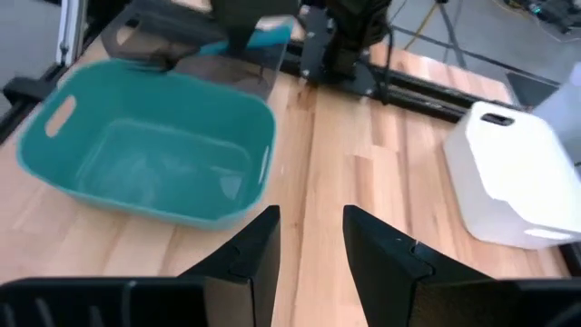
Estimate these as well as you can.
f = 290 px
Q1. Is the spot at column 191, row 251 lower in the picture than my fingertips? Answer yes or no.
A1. yes

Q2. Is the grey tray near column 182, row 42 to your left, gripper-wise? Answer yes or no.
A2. yes

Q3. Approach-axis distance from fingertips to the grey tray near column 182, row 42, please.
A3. about 40.1 cm

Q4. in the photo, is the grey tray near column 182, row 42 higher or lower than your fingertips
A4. higher

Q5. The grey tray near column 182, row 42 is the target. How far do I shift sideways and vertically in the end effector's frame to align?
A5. left: 17.8 cm and up: 7.5 cm

